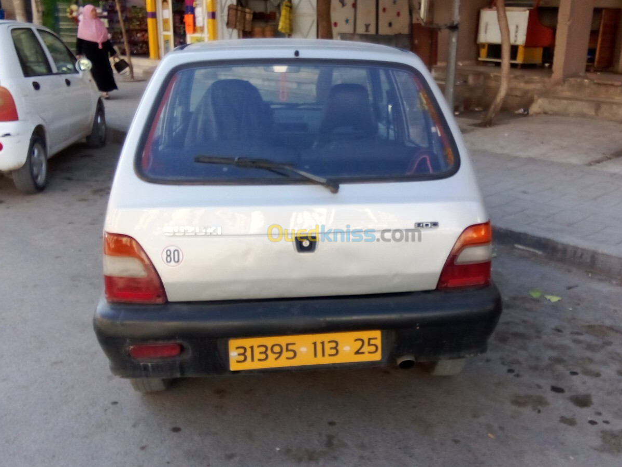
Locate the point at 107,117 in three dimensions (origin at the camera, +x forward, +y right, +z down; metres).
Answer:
(10.92, -3.25, -1.86)

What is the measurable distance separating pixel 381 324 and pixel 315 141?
831 millimetres

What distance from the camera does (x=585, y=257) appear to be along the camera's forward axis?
4900 mm

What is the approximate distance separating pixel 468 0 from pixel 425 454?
11.9 m

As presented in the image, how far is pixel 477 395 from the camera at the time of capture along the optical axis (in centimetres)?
327

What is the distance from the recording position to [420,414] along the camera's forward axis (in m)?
3.11

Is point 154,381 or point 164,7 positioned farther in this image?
point 164,7

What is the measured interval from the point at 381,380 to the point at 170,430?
1.07m

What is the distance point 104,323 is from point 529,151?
6646 mm

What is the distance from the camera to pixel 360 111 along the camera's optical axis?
3.06 meters

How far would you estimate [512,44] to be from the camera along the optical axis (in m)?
12.8

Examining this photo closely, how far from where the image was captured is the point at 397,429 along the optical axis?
2.99 m

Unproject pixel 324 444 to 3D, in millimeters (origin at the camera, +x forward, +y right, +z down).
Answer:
(2891, 57, 908)

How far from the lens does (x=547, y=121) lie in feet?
32.8

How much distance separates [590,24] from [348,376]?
31.6 feet

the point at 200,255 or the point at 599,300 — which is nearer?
the point at 200,255

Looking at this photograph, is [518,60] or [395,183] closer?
[395,183]

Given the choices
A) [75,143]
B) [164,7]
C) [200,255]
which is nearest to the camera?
[200,255]

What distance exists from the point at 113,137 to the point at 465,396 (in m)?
7.73

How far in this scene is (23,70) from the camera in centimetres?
658

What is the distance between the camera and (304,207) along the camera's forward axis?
265 cm

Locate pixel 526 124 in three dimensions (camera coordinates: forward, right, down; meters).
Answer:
(9.81, 3.20, -1.62)

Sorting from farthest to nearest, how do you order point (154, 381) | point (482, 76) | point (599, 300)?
point (482, 76) → point (599, 300) → point (154, 381)
